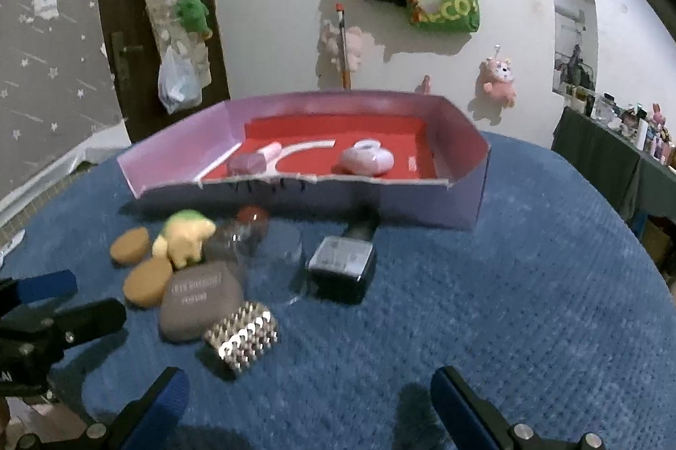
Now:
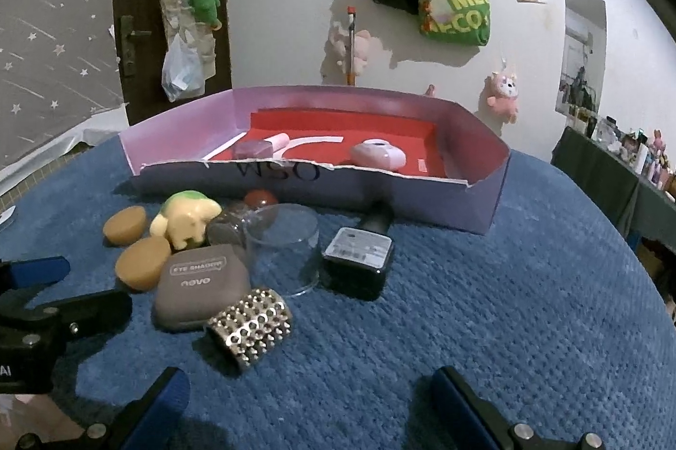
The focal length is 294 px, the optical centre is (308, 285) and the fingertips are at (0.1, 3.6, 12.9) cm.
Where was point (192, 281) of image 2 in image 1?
[191, 297]
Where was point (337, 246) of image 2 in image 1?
[320, 257]
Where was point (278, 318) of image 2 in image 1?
[265, 328]
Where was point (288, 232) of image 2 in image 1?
[277, 245]
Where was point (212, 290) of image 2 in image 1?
[209, 305]
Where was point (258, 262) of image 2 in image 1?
[251, 276]
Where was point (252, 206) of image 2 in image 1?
[244, 222]
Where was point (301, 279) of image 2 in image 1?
[291, 289]
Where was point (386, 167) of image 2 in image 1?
[371, 172]
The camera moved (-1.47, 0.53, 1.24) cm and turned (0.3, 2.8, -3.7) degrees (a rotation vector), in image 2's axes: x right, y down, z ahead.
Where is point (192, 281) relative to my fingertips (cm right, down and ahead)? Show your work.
In image 1: (191, 297)
Lens distortion: small
Without the rotation = (191, 297) rotated by (-0.3, -2.8, 3.7) degrees = (173, 291)
Disparity in x = 173 - 192 = -19 px
Pixels from centre = 173 - 308 = -135 px
Depth = (focal length × move right - pixels from centre × move ahead) / disparity = (294 × (-1.47) - (-135) × 1.24) / (-19) = (-432.18 - (-167.4)) / (-19) = -264.78 / (-19) = 13.9 cm
Right of the camera ≈ -5.8 cm
Down from the camera ≈ -0.2 cm
Offset = (right, down, depth) - fingertips = (-5.8, -0.2, 13.9) - (0.1, 3.6, 12.9) = (-5.9, -3.8, 1.0) cm
If I closed now, would that point be between the fingertips? no
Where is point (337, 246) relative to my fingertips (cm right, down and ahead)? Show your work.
In image 1: (320, 257)
Lens distortion: small
Without the rotation = (320, 257) rotated by (-0.3, -2.8, 3.7) degrees = (307, 259)
Disparity in x = 307 - 337 = -30 px
Pixels from centre = 307 - 308 = -1 px
Depth = (focal length × move right - pixels from centre × move ahead) / disparity = (294 × (-1.47) - (-1) × 1.24) / (-30) = (-432.18 - (-1.24)) / (-30) = -430.94 / (-30) = 14.4 cm
Right of the camera = (x - centre x) × depth / focal length = (337 - 308) × 14.4 / 294 = 1.4 cm
Down from the camera = (y - centre y) × depth / focal length = (246 - 285) × 14.4 / 294 = -1.9 cm
Offset = (right, down, depth) - fingertips = (1.4, -1.9, 14.4) - (0.1, 3.6, 12.9) = (1.3, -5.5, 1.5) cm
If I closed now, would that point be between the fingertips? no
